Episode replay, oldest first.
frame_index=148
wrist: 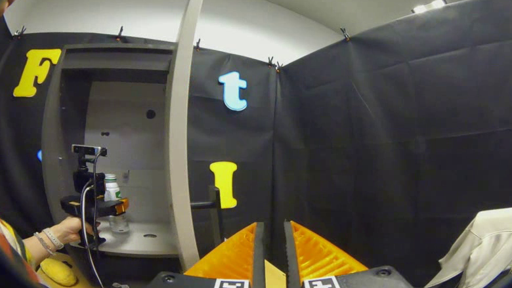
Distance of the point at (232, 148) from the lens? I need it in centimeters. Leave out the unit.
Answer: 104.4
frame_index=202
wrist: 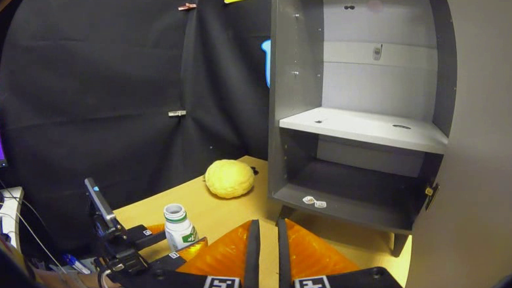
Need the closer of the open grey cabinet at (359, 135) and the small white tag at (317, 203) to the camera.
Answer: open grey cabinet
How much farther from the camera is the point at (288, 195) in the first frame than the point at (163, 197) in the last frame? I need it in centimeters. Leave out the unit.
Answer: 41.7
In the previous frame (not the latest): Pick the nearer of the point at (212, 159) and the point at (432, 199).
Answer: point at (432, 199)
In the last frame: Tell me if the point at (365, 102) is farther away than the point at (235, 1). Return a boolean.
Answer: False
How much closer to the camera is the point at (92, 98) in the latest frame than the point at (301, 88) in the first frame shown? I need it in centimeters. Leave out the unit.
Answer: 42.2
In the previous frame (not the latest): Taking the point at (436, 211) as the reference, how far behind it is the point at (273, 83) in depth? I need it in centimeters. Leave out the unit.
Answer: 74.8
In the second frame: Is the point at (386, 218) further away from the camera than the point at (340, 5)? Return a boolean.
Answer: False
